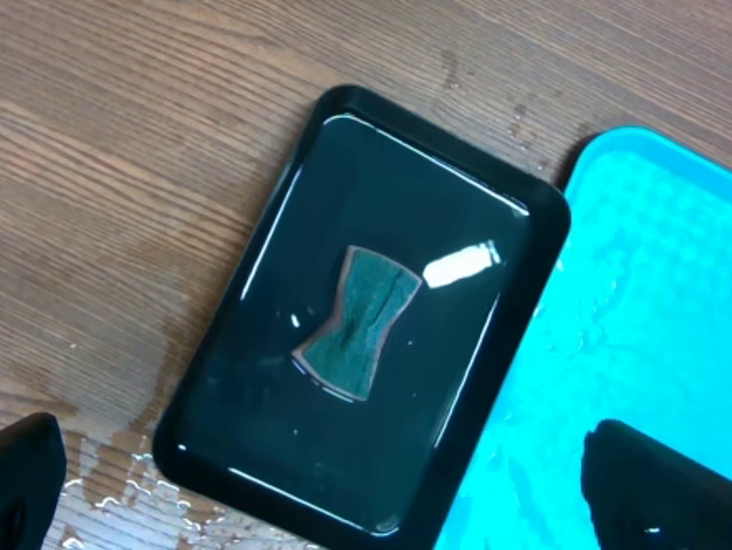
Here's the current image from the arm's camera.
(1) From the tips of the fingers, how far is it to the black tray near column 274, row 366 in mm?
Solution: The gap is 275 millimetres.
